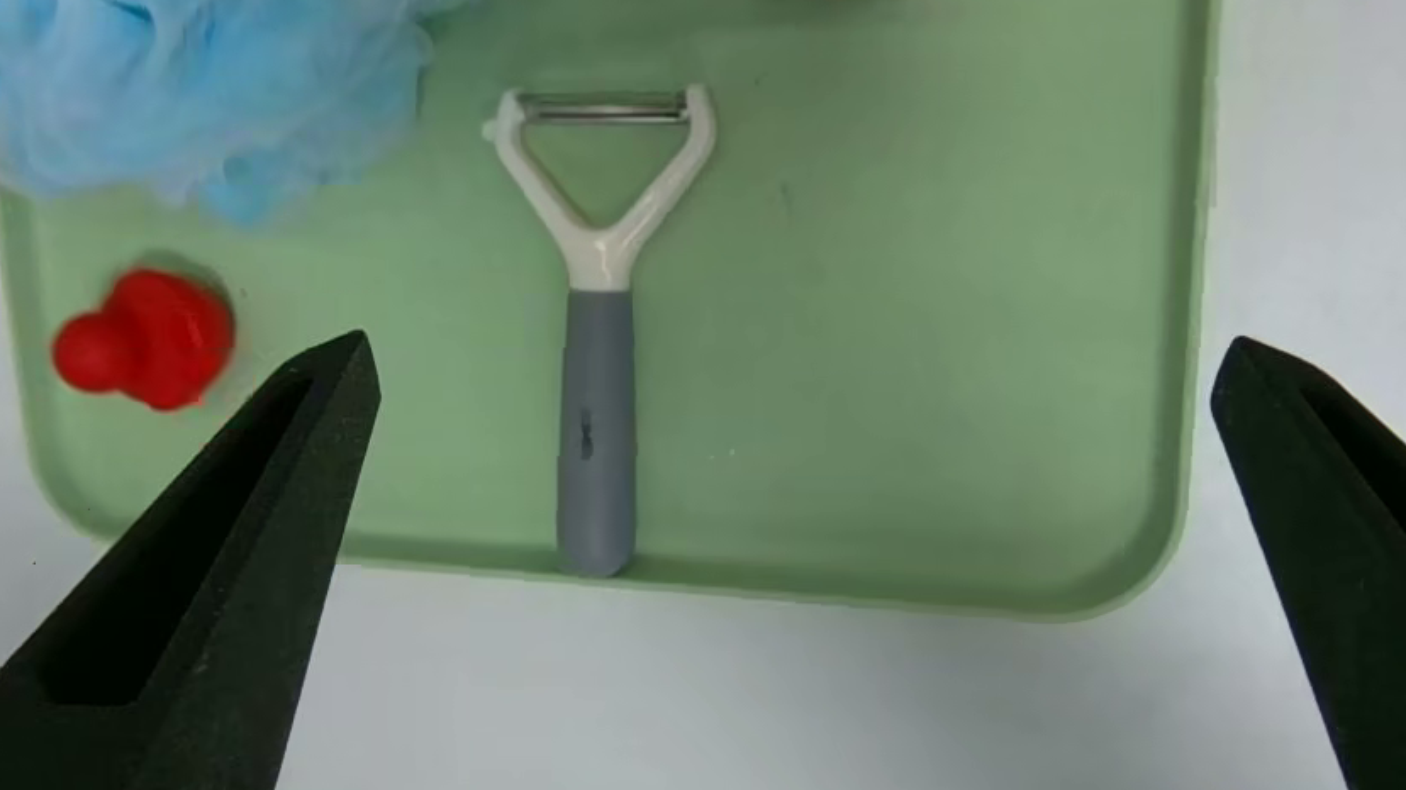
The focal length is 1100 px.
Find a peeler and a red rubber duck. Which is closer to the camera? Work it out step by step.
Peeler: pixel (599, 251), depth ≈ 31.4 cm
Red rubber duck: pixel (139, 350), depth ≈ 34.7 cm
Comparison: 31.4 < 34.7
Closer to the camera: peeler
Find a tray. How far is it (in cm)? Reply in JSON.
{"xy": [916, 277], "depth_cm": 30.4}
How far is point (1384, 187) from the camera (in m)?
0.269
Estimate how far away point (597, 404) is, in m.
0.317
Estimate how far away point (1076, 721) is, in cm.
31.6
